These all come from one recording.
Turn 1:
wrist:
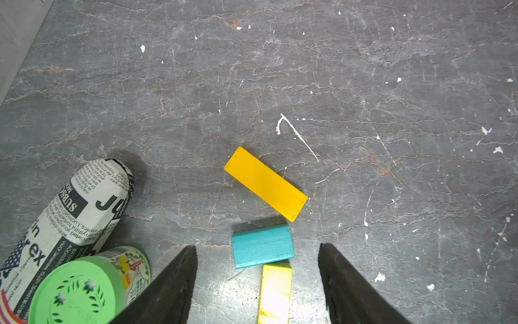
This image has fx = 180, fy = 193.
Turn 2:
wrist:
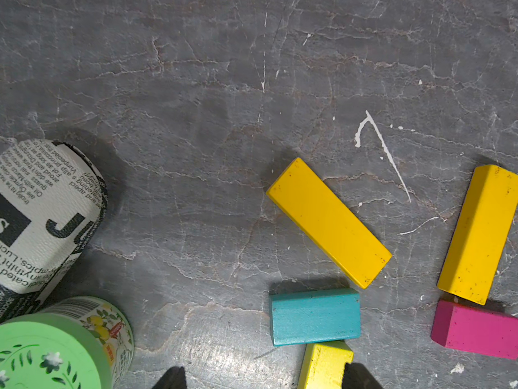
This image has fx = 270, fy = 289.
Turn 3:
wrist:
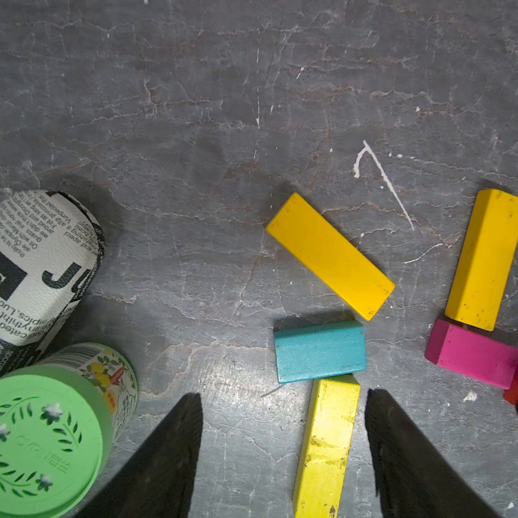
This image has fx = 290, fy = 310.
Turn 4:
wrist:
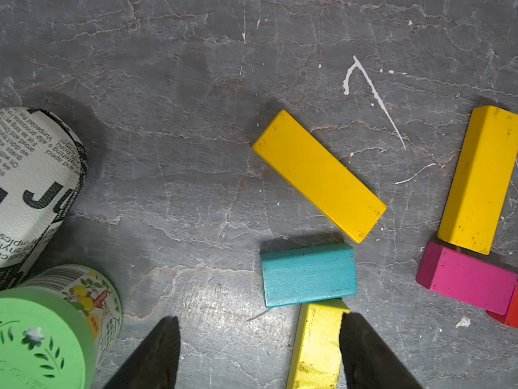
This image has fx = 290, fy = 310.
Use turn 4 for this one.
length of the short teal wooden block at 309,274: 61mm
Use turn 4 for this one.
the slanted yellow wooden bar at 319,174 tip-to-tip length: 91mm
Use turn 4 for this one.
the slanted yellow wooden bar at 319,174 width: 31mm
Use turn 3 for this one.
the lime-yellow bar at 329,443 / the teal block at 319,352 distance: 59mm
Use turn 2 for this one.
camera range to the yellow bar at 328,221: 184mm
